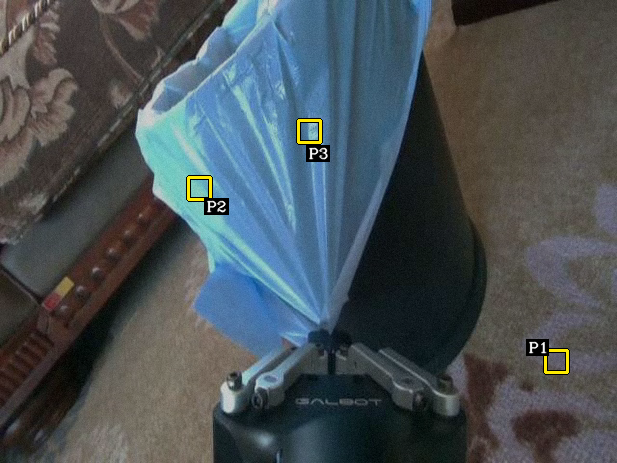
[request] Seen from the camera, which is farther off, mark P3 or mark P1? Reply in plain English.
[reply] Of the two, mark P3 and mark P1, the farther is mark P1.
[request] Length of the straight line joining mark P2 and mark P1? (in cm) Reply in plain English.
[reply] The estimated distance from mark P1 to mark P2 is 28.6 centimeters.
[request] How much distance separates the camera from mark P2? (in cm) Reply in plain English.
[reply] From the viewpoint of this photo, mark P2 is 18.0 centimeters away.
